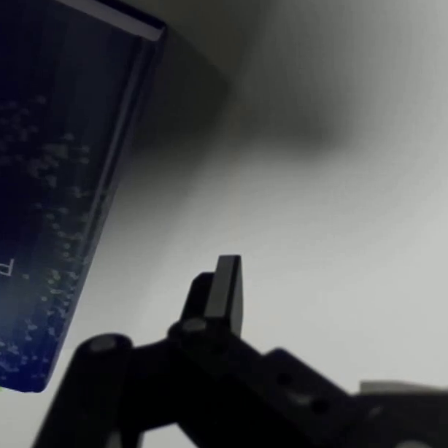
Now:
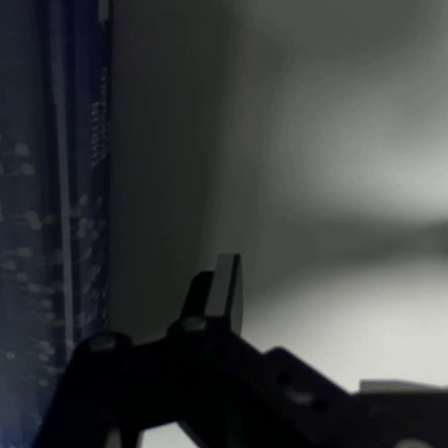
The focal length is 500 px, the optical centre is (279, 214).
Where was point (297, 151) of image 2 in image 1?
[252, 176]
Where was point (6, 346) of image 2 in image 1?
[25, 270]
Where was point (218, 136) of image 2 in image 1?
[203, 156]
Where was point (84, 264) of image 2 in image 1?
[98, 224]
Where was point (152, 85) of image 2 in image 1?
[167, 115]
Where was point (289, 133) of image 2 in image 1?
[250, 164]
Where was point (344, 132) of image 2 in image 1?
[285, 171]
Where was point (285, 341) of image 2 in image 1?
hidden
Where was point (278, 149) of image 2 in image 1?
[240, 172]
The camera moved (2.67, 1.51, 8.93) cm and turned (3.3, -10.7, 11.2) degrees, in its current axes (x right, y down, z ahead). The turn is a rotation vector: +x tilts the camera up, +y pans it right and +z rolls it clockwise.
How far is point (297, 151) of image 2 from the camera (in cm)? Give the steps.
Match in image 1: (252, 176)
Lens distortion: small
Without the rotation = (252, 176) rotated by (-3.3, 10.7, -11.2) degrees = (341, 201)
Parallax in y = 201 - 151 = 50 px
Pixels from centre = 201 - 214 = -13 px
Depth = (focal length * move down - pixels from centre * move ahead) / parallax = (500 * 1.51 - (-13) * 8.93) / 50 = (755 - (-116.09)) / 50 = 871.09 / 50 = 17.4 cm
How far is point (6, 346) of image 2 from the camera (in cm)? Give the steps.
Match in image 1: (25, 270)
Lens distortion: small
Without the rotation = (25, 270) rotated by (-3.3, 10.7, -11.2) degrees = (148, 331)
Parallax in x = 148 - 6 = 142 px
Pixels from centre = 148 - 279 = -131 px
Depth = (focal length * move right - pixels from centre * move ahead) / parallax = (500 * 2.67 - (-131) * 8.93) / 142 = (1335 - (-1169.83)) / 142 = 2504.83 / 142 = 17.6 cm
